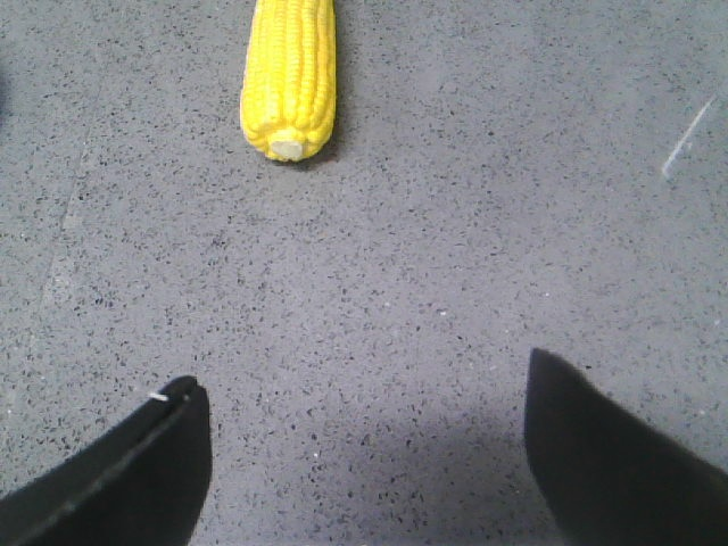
**Based on the wrist camera, what up or down move of the end effector aligns it with the bright yellow corn cob?**
Up: 5.4 centimeters.

**Is the bright yellow corn cob to your left, gripper-wise?**
Yes.

**Along the approach direction, how far must the gripper still advance to reach the bright yellow corn cob?**
Around 20.9 centimeters.

